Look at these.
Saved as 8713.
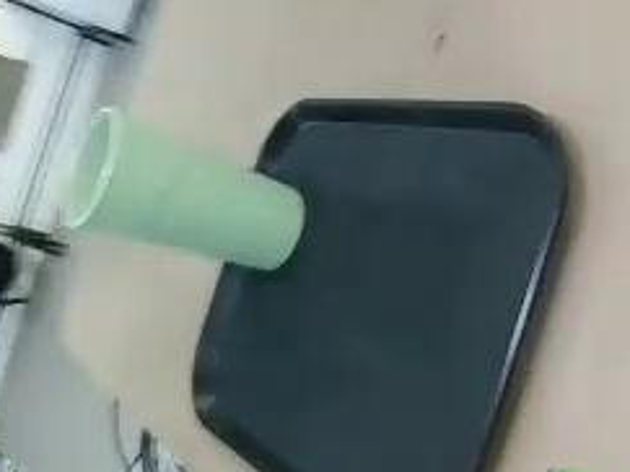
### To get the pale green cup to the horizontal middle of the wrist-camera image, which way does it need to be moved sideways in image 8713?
right

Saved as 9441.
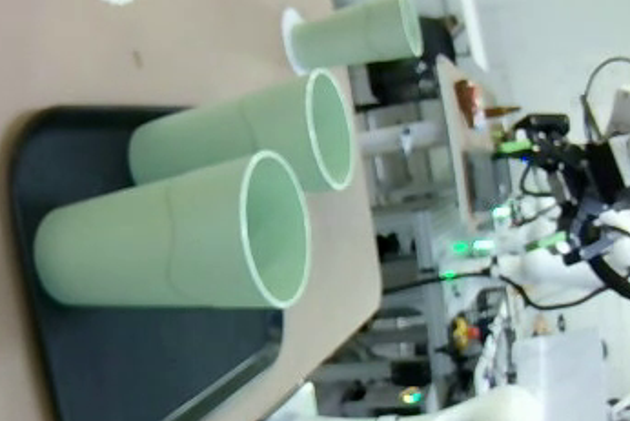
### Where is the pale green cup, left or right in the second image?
left

